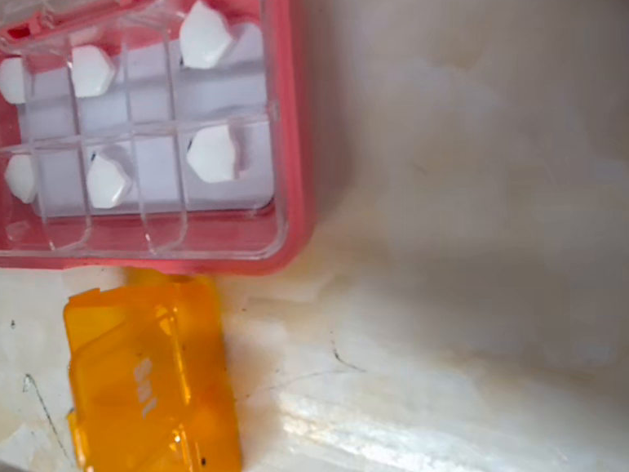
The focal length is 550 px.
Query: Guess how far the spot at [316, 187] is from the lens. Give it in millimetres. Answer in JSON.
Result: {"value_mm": 137}
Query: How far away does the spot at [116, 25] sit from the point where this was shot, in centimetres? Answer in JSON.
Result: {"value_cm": 13.7}
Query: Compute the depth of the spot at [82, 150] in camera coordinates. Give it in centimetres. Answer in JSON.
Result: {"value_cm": 15.6}
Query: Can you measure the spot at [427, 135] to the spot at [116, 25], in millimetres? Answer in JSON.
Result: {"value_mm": 82}
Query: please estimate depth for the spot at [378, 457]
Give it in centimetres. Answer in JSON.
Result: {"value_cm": 14.1}
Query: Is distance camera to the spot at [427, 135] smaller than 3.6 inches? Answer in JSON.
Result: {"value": false}
